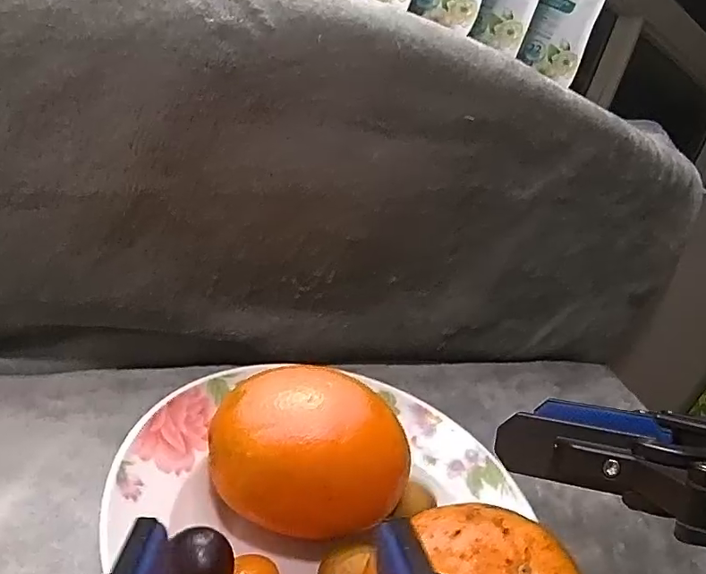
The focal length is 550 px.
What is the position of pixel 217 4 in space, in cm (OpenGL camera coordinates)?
(-4.8, 11.4, -19.3)

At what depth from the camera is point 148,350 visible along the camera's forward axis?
26.3cm

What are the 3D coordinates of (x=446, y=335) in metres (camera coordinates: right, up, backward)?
(0.061, -0.030, -0.359)

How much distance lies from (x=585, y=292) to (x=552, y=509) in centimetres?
18.1

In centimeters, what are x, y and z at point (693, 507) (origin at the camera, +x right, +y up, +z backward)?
(9.2, -5.1, -11.5)

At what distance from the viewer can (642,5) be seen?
46.58 inches

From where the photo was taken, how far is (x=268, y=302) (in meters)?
0.282

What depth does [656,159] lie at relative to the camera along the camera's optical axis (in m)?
0.356

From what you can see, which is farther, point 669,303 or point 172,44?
point 669,303

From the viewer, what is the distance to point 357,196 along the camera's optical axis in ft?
0.877

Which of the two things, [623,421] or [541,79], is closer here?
[623,421]

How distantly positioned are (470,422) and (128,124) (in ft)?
0.795

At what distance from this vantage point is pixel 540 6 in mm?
475

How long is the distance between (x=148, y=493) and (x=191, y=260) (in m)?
0.110

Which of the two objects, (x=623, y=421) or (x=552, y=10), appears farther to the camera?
(x=552, y=10)

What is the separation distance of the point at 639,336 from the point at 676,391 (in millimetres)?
216

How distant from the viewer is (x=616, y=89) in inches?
50.92

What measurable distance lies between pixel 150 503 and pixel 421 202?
199 mm

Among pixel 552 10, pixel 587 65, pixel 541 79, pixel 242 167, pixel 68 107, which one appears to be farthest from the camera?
pixel 587 65

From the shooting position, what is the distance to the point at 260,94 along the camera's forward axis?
217 mm

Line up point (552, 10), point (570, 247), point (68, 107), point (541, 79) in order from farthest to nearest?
point (552, 10) > point (570, 247) > point (541, 79) > point (68, 107)

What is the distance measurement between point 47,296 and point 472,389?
0.835 ft

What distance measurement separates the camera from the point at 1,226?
190 mm
